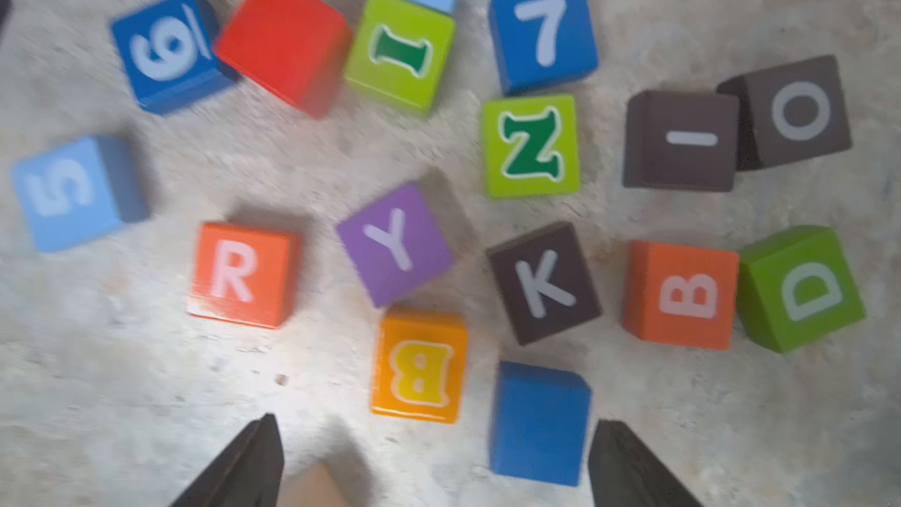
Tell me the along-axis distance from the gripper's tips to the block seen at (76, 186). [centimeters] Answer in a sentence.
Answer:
Ignoring sideways offset, the block seen at (76, 186) is ahead of the fingertips along the gripper's pointing direction by 6.8cm.
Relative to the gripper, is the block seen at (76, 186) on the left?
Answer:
yes
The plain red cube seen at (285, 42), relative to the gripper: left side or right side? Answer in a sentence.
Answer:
For alignment with the plain red cube seen at (285, 42), the direction of travel is left.
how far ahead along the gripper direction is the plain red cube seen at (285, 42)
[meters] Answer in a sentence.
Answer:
Measured along the approach axis, the fingertips are short of the plain red cube seen at (285, 42) by 0.073m.
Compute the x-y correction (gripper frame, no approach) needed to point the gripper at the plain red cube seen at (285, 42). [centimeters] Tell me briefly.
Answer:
Move the gripper 4.6cm to the left and 6.6cm up.
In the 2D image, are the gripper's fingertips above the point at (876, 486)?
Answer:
Yes.
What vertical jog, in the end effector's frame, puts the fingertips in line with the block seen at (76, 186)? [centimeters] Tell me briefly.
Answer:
You'd move 2.4cm up.
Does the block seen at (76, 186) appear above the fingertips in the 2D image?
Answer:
Yes.
